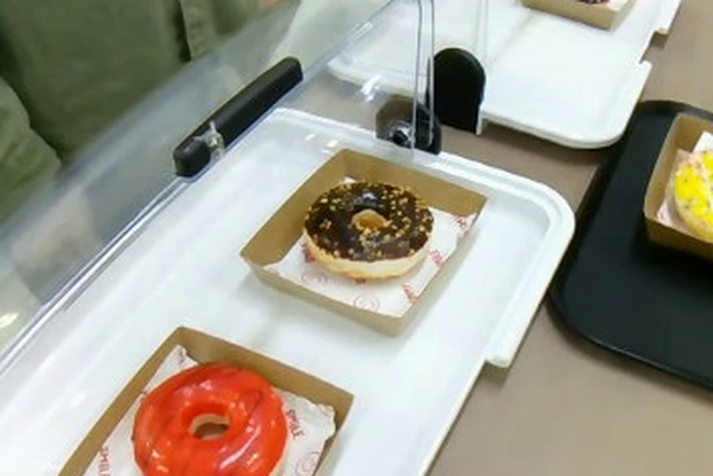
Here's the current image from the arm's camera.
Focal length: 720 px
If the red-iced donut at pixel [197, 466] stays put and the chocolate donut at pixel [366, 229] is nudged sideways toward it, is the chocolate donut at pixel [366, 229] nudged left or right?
left
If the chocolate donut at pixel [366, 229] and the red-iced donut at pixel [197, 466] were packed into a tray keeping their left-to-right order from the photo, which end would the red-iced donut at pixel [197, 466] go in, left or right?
left
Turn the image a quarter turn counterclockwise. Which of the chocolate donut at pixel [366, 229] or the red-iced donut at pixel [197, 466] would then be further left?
the chocolate donut
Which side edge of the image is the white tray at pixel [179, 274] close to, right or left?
left
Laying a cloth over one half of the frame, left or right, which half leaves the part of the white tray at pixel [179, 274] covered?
left
